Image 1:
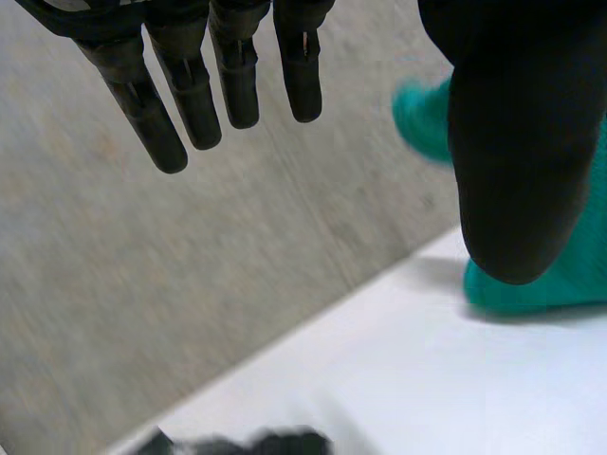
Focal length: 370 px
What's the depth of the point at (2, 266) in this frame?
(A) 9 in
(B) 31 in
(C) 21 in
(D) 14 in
C
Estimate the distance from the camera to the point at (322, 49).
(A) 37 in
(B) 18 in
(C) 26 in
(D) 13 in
C
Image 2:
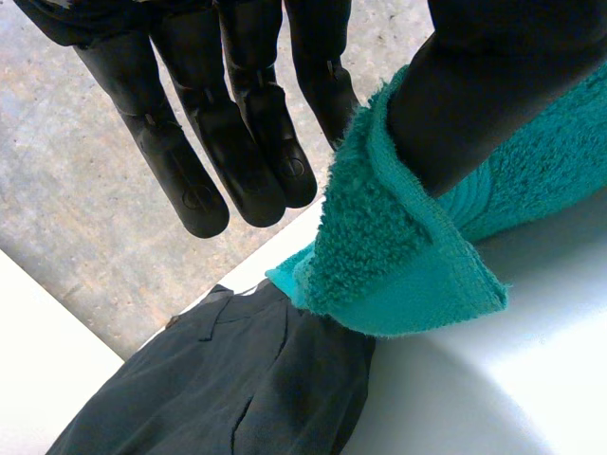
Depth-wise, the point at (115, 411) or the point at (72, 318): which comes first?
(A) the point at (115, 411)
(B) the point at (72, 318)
A
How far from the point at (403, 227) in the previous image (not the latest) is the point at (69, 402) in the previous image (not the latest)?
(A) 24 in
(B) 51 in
A
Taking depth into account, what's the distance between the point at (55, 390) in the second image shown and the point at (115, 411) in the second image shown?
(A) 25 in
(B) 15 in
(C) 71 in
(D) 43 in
B
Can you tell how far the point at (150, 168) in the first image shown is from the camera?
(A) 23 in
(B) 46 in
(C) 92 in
A
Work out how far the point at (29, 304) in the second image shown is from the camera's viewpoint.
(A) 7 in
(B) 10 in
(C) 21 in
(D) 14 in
C
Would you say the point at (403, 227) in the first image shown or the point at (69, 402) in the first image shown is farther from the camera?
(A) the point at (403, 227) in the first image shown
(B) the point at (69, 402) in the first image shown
A
